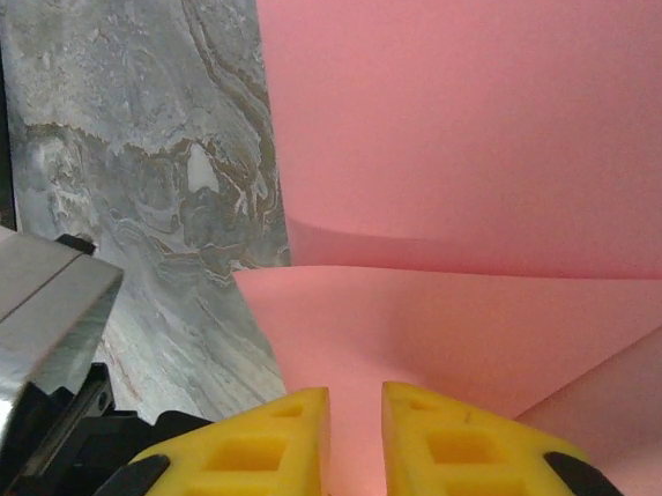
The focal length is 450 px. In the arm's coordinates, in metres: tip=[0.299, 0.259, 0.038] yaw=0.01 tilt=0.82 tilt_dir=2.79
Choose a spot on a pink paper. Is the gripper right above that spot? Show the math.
Pink paper: at (507, 116)
Going straight down, the gripper lands at: (417, 371)
Offset right in the image ≈ 0.021 m
Offset up in the image ≈ 0.058 m
Image right, in the arm's axes = (cos(yaw), sin(yaw)) = (cos(0.01), sin(0.01)) = (1.000, 0.010)
Image up, in the arm's axes = (-sin(yaw), cos(yaw)) = (-0.010, 1.000)
Move = offset right × image right + offset up × image up = 0.021 × (1.000, 0.010) + 0.058 × (-0.010, 1.000) = (0.020, 0.058) m
New position = tip + move = (0.299, 0.259) + (0.020, 0.058) = (0.319, 0.317) m
Length of the move = √(0.020² + 0.058²) = 0.061 m
Lined up (within 0.02 m)? 0.061 ≥ 0.02, so no
